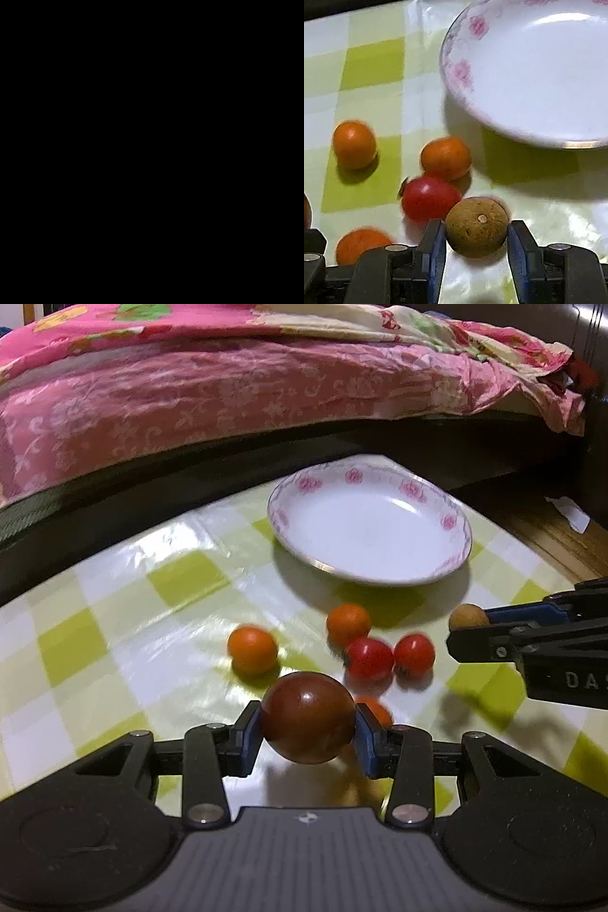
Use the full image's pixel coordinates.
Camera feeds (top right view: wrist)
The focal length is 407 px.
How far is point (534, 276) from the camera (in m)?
0.097
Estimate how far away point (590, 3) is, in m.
0.325
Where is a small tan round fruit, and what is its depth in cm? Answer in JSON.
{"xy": [478, 226], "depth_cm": 13.6}
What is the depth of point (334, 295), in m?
0.087
